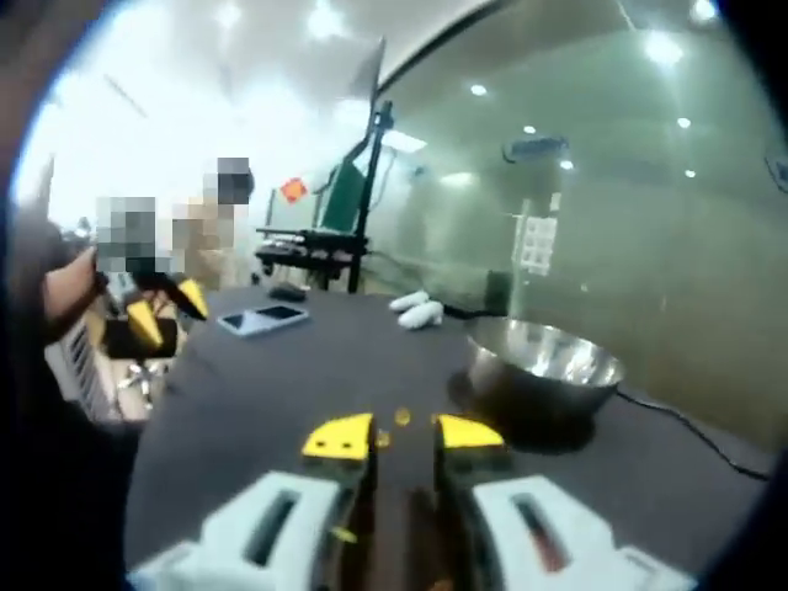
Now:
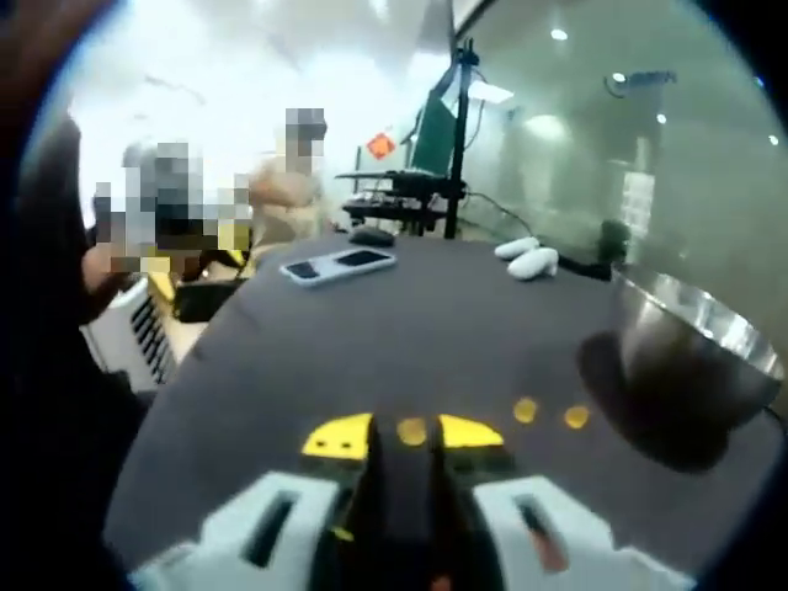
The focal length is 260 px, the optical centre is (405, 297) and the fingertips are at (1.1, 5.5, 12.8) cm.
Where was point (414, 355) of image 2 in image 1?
[331, 388]
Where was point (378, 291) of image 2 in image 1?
[299, 341]
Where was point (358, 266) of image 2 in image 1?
[279, 320]
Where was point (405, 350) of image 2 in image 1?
[325, 385]
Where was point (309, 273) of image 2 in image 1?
[242, 325]
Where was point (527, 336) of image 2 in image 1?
[410, 374]
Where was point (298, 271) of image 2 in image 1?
[233, 323]
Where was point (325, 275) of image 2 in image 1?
[255, 327]
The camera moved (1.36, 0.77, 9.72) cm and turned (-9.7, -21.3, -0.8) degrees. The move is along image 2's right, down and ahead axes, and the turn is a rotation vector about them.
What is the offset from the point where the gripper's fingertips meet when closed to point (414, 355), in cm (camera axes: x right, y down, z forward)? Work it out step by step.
Same point in image 1: (331, 388)
Lens distortion: too large to triangulate
Depth: about 19.5 cm
Right of the camera = (x - centre x) * depth / focal length = (414 - 405) * 19.5 / 260 = 0.7 cm
Down from the camera = (y - centre y) * depth / focal length = (355 - 297) * 19.5 / 260 = 4.3 cm
Offset = (right, down, depth) - fingertips = (0.7, 4.3, 19.5) - (1.1, 5.5, 12.8) = (-0.4, -1.2, 6.7) cm
Between the fingers? no
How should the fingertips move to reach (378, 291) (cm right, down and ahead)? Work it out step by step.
Same point in image 1: (299, 341)
Lens distortion: too large to triangulate
Depth: about 30.2 cm
Right of the camera = (x - centre x) * depth / focal length = (378 - 405) * 30.2 / 260 = -3.1 cm
Down from the camera = (y - centre y) * depth / focal length = (291 - 297) * 30.2 / 260 = -0.7 cm
Offset = (right, down, depth) - fingertips = (-3.1, -0.7, 30.2) - (1.1, 5.5, 12.8) = (-4.2, -6.2, 17.4) cm
Between the fingers? no
